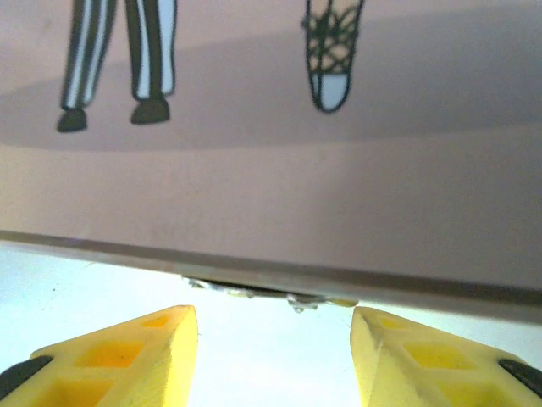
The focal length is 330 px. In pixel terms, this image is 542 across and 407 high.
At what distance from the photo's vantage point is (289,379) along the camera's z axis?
0.402 feet

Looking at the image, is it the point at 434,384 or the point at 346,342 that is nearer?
the point at 434,384

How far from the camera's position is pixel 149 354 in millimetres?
65

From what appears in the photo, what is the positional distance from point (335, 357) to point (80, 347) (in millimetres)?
83

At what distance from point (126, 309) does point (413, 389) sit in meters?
0.134

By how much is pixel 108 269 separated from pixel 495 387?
0.154 meters

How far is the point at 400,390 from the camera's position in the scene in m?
0.061

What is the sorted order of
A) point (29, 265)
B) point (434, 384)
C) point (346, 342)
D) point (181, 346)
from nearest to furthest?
point (434, 384) → point (181, 346) → point (346, 342) → point (29, 265)

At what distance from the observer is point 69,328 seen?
16.8 cm

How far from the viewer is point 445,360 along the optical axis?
6.9 centimetres

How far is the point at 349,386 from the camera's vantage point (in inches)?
4.50

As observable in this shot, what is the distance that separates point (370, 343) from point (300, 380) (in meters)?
0.056

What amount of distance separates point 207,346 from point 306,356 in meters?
0.042

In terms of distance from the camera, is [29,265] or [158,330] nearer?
[158,330]

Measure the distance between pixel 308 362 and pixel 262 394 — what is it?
0.024m

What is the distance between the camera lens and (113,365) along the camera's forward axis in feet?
0.226

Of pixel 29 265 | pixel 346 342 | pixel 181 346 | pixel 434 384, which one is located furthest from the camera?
pixel 29 265

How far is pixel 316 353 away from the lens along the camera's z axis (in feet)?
0.391

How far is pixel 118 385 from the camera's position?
0.055 meters

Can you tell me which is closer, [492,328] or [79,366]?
[79,366]

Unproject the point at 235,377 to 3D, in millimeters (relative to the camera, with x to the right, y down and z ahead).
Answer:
(-13, 70, 131)

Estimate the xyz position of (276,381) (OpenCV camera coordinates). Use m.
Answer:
(0.003, 0.067, 0.124)

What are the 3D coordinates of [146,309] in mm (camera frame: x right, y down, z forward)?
(-55, 49, 149)
